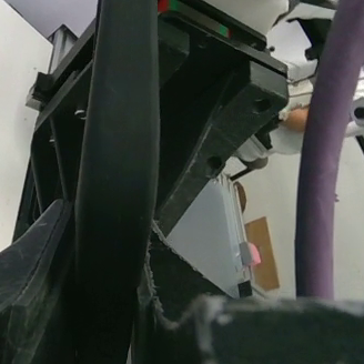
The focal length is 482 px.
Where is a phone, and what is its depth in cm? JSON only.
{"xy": [117, 106], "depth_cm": 8.1}
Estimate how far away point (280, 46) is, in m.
0.488
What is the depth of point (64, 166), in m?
0.205
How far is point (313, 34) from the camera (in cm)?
47.4
